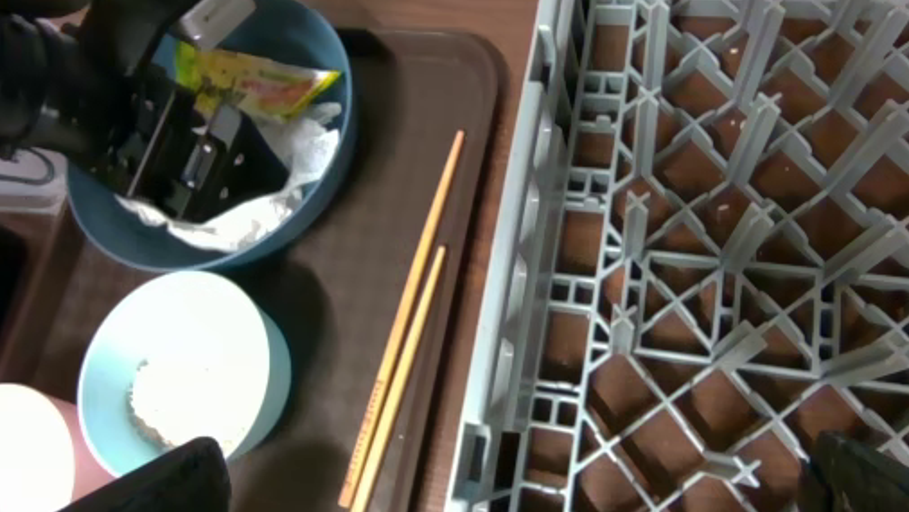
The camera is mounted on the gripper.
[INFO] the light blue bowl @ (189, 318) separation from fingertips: 336 mm
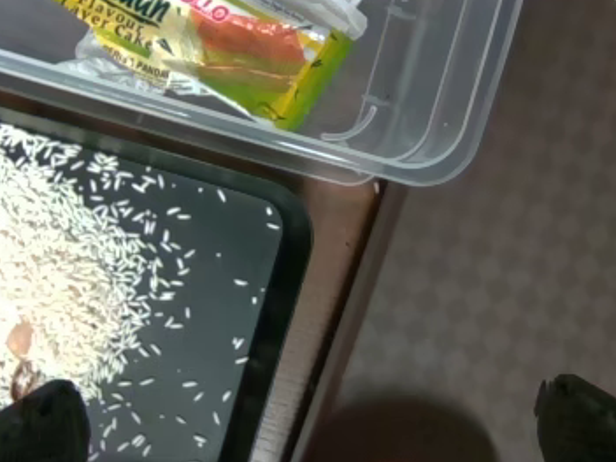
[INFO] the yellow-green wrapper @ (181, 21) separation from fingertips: 197 mm
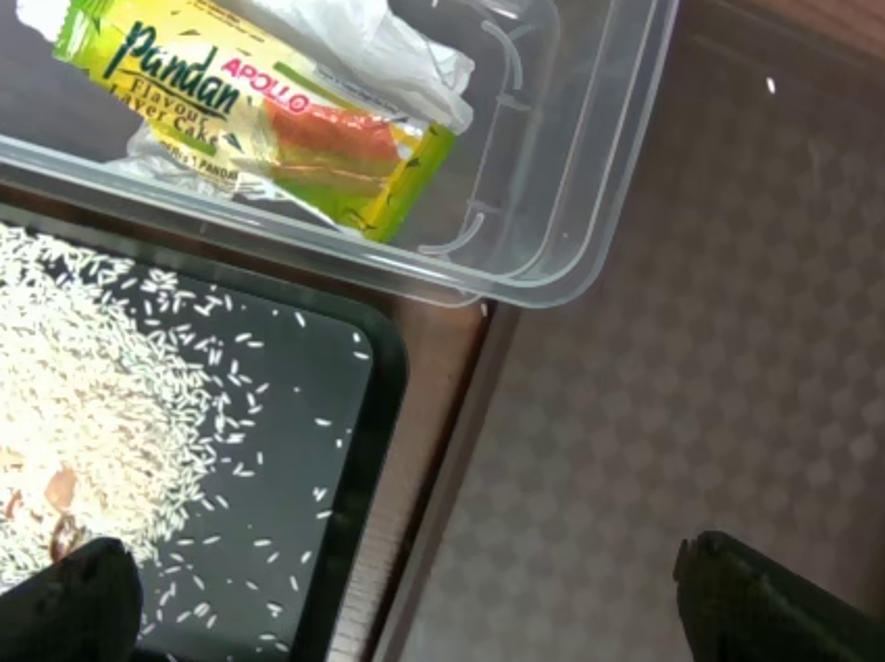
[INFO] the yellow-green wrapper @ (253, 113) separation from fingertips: 197 mm
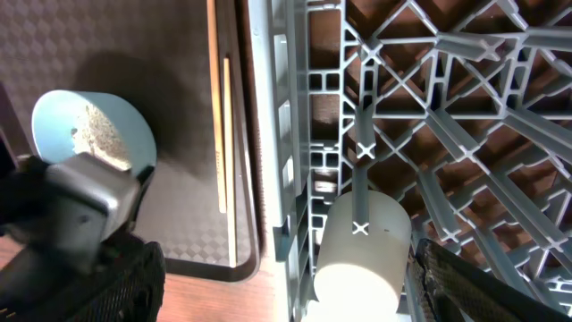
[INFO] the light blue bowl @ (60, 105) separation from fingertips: 293 mm
